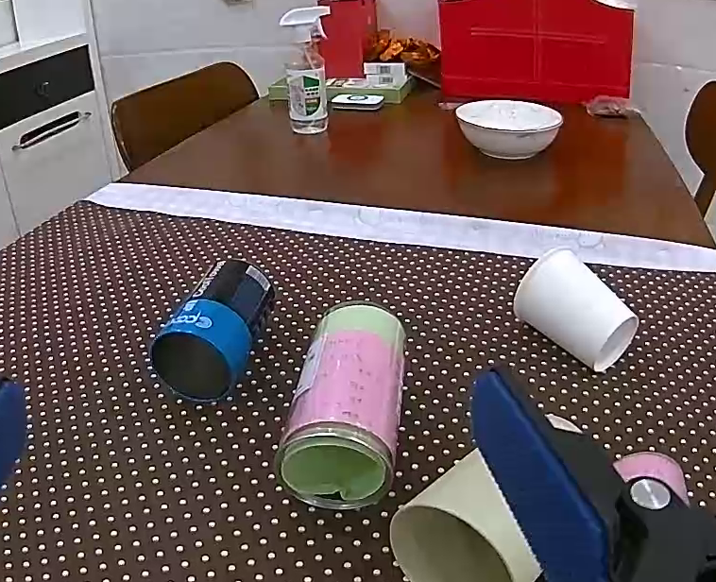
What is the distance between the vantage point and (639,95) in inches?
48.77

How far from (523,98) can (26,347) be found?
1035 mm

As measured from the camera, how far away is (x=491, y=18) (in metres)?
1.07

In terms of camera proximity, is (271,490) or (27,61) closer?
(271,490)

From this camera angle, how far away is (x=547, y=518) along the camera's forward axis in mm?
91

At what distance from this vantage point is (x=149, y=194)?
0.77 metres

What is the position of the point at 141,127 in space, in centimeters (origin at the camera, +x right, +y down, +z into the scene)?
(-39.9, -30.3, 99.7)

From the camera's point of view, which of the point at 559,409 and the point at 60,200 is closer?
the point at 559,409

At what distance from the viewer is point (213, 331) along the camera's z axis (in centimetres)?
40.1

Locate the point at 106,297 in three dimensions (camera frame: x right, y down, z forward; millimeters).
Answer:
(-251, 10, 547)

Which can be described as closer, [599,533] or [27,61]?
[599,533]

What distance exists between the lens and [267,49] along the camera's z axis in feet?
4.74

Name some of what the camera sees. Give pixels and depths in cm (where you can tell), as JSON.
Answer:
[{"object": "cream cup", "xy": [468, 544]}, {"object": "white paper cup", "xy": [576, 307], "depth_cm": 43.1}, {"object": "blue cup", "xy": [213, 331], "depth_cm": 40.0}, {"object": "pink-and-green cup", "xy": [345, 407], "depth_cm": 32.7}]

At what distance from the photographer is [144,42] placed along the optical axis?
5.025 ft

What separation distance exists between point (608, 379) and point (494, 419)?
362mm

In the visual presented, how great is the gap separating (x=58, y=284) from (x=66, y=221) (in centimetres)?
17.1

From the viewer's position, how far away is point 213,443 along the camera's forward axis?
15.35 inches

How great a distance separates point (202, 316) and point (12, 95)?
133.1cm
